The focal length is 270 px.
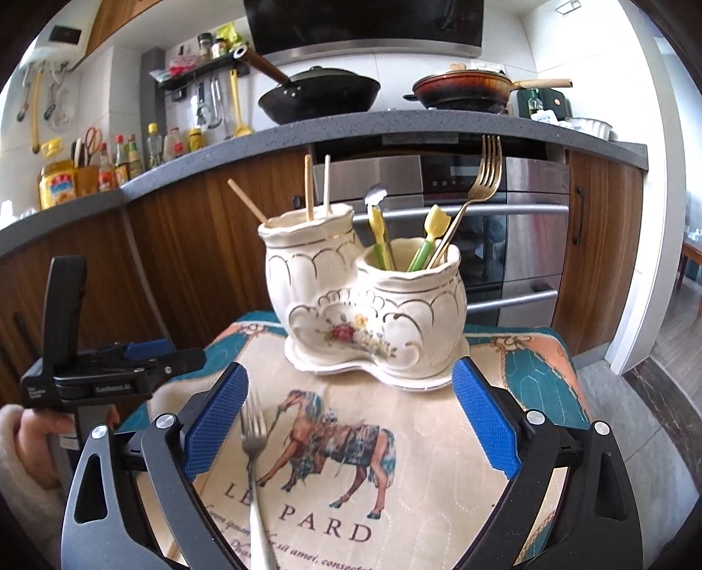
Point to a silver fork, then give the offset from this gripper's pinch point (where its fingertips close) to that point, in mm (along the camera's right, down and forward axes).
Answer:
(254,443), offset (-82, 92, 60)

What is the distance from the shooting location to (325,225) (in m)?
0.19

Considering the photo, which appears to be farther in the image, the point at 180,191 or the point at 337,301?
the point at 180,191

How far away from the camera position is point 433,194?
479mm

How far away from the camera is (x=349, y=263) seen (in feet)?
0.68

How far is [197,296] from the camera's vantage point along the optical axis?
22.13 inches

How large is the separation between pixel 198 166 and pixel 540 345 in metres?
0.60

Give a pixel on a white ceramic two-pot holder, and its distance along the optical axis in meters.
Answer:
(364, 303), 0.197 meters

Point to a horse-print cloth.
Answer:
[342,526]

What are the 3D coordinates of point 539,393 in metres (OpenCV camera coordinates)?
(0.166, 0.091, 0.182)

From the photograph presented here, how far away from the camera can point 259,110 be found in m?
0.85

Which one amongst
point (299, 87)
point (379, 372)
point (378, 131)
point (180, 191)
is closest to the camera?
point (379, 372)

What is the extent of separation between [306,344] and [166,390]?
0.19 meters

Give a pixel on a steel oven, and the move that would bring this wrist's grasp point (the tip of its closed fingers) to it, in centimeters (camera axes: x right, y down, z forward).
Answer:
(526,228), offset (39.2, -17.3, 37.4)

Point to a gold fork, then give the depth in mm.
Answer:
[485,176], 194 mm

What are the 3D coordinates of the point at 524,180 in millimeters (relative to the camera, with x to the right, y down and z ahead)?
(369, -233, 457)

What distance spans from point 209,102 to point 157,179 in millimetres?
646

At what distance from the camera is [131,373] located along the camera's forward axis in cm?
12.5

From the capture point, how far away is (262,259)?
0.53 m

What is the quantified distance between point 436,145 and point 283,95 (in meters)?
0.40

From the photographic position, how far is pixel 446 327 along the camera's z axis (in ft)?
0.61

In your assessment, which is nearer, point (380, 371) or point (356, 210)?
point (380, 371)
